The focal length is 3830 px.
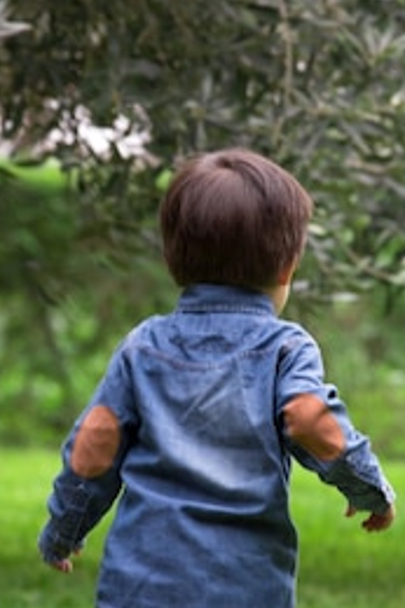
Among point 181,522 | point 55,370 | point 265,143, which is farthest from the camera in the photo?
point 55,370

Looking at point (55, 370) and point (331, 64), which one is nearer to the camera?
point (331, 64)

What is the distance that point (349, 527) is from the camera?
30.5 m

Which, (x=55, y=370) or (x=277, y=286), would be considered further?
(x=55, y=370)

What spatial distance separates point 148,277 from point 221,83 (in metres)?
20.1

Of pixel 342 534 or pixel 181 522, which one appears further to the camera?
pixel 342 534

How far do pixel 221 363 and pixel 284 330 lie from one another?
0.17 m

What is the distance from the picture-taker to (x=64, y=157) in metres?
15.6

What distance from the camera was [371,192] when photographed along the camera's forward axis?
15.6 m

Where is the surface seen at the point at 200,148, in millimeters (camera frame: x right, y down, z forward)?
(-9, -581, 14280)

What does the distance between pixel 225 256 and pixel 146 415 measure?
355 millimetres

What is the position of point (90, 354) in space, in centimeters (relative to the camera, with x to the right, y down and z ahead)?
(-128, 57, 4368)

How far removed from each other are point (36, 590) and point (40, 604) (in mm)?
1317

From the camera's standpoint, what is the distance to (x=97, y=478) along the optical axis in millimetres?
7647

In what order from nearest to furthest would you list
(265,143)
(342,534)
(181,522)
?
1. (181,522)
2. (265,143)
3. (342,534)

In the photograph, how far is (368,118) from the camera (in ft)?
46.7

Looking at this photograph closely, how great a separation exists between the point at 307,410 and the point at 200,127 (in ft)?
23.3

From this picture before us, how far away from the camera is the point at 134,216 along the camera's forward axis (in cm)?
1588

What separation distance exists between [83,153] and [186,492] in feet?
27.3

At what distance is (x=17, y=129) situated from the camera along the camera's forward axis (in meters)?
15.5

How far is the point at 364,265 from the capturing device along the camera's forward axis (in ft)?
50.6

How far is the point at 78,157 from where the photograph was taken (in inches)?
616

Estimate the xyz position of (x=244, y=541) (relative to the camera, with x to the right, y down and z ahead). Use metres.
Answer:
(0.08, 0.46, 7.47)
